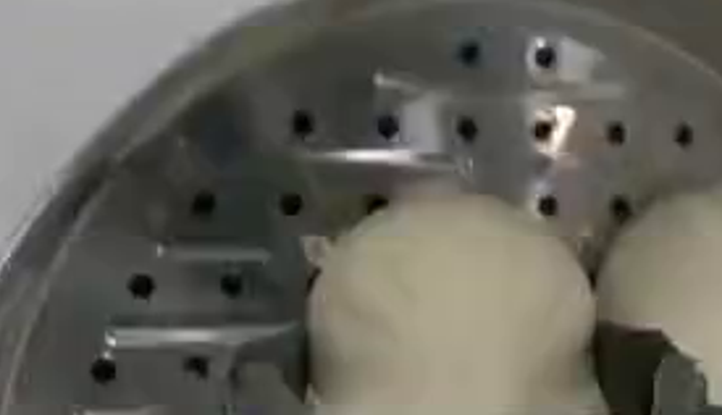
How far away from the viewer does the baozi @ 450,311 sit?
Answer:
187 millimetres
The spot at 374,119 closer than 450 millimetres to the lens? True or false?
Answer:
true
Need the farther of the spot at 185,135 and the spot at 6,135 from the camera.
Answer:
the spot at 6,135
